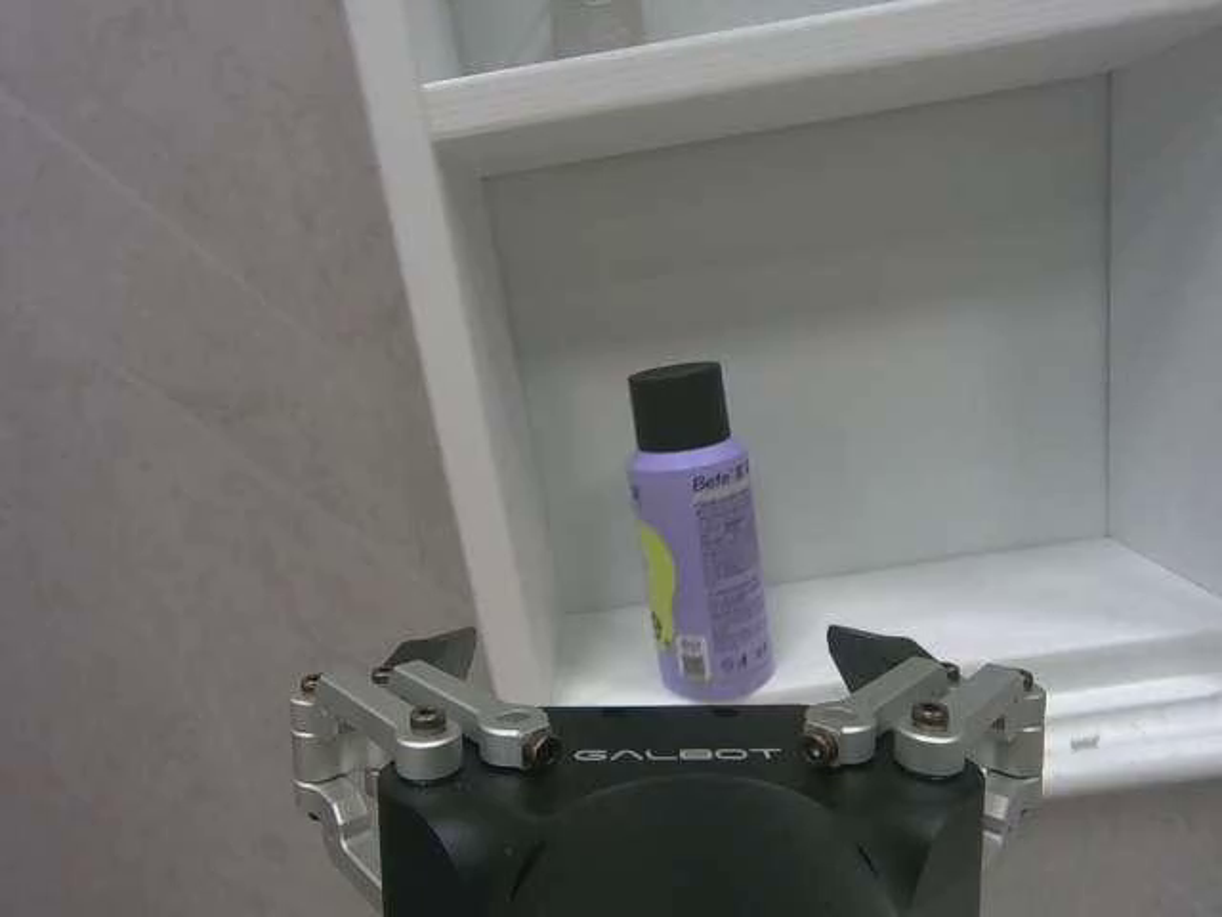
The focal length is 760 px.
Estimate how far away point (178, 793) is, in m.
0.41
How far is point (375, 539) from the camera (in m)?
0.37
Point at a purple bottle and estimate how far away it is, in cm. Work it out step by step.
Position in the image: (697, 545)
Edge pixels: (642, 540), (755, 525)
Span in the image = √((755 − 642)² + (540 − 525)²) = 114 px
Actual span ≈ 4.1 cm
Distance = focal length × actual span ÷ span in the image = 760 × 4.1 ÷ 114 = 27.3 cm
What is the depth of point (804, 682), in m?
0.28
